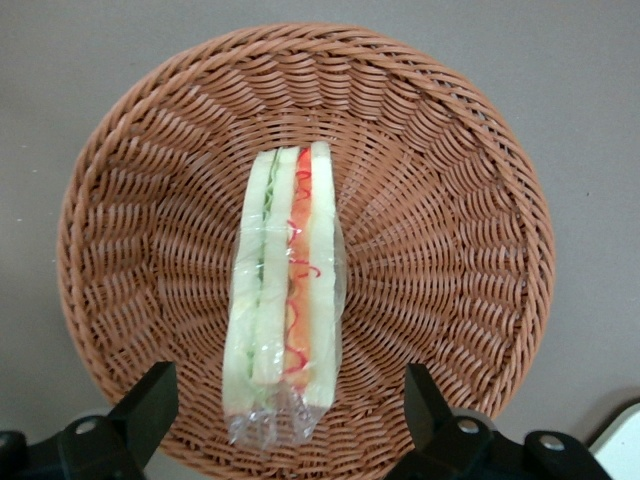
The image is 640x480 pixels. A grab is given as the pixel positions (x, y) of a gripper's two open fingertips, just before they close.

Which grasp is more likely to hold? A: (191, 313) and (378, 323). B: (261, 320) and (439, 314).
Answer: A

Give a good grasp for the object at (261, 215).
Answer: [[197, 297], [372, 278]]

